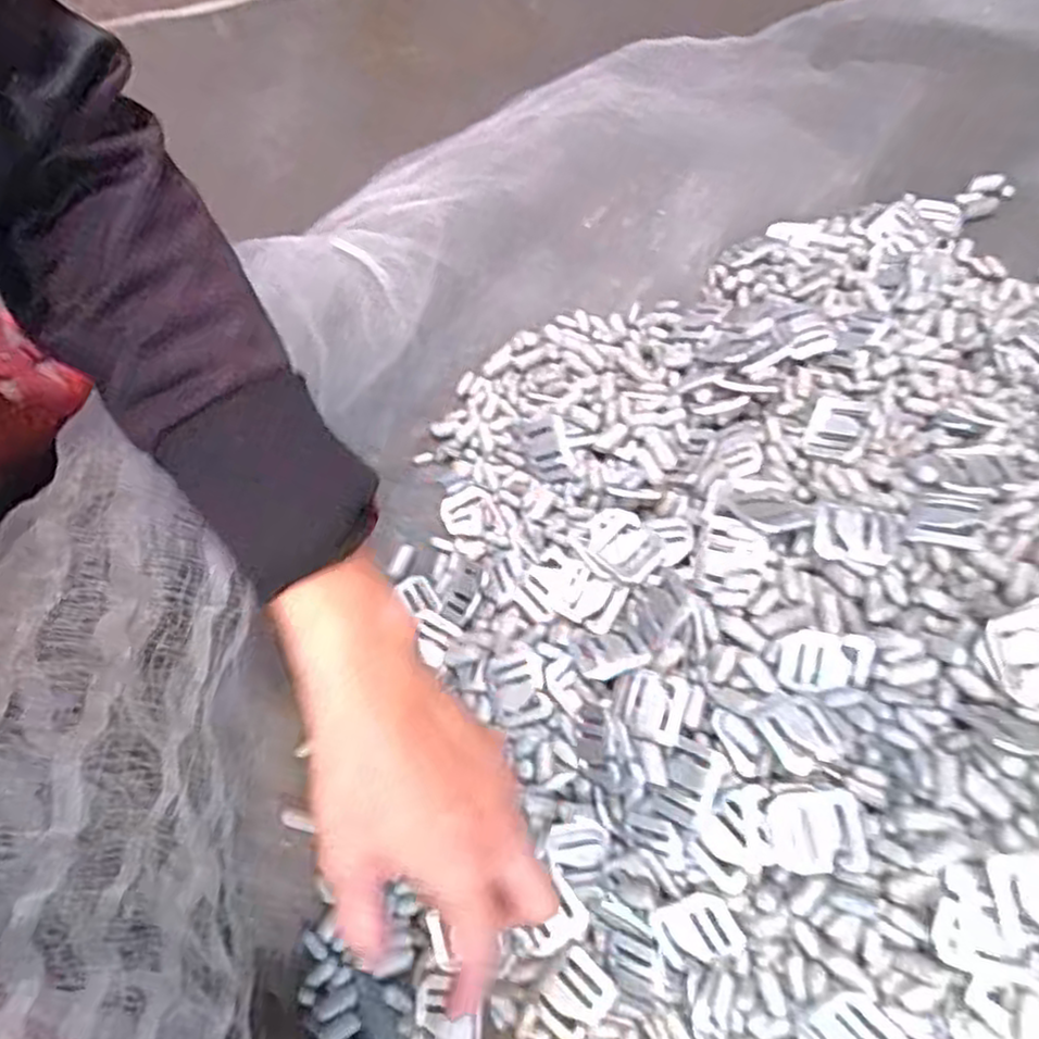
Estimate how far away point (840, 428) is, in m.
0.401
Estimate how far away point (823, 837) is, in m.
0.322
